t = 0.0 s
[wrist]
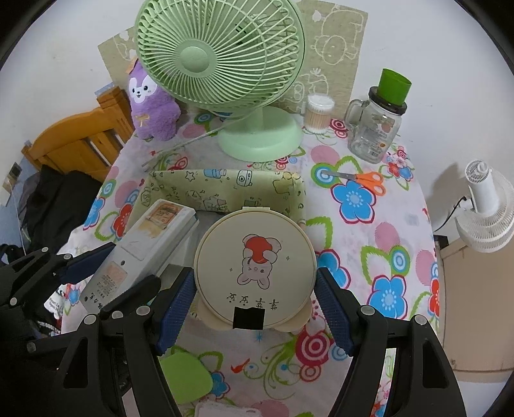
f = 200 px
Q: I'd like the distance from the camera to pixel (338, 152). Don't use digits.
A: Fourteen inches
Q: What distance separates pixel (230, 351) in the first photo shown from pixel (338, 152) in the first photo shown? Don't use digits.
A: Fifteen inches
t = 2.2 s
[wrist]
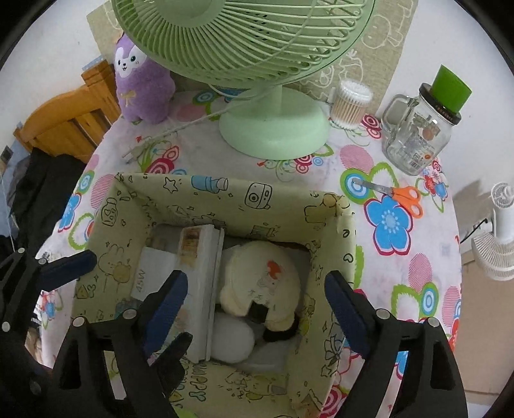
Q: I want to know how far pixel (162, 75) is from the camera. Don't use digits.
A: Nine inches
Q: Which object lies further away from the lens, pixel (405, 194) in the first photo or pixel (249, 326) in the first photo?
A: Pixel (405, 194) in the first photo
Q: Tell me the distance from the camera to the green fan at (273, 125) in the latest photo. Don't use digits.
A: Ten inches
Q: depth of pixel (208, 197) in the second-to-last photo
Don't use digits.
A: Ten inches
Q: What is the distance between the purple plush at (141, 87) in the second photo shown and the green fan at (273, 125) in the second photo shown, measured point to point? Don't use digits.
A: Nine inches
